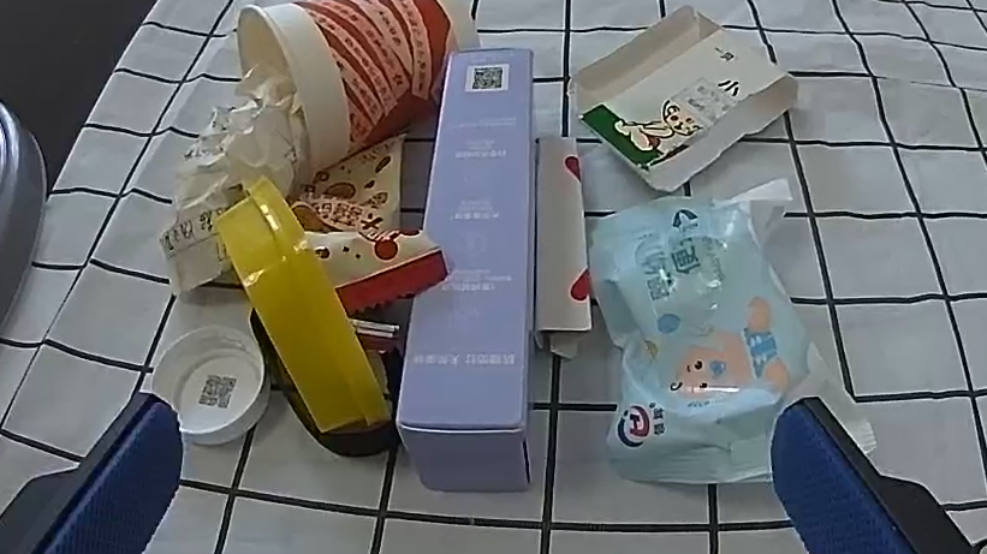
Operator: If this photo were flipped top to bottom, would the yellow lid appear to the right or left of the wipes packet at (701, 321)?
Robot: left
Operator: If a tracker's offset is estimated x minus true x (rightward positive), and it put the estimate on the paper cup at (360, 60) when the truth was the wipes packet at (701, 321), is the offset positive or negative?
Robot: negative
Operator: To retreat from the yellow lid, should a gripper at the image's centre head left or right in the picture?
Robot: right
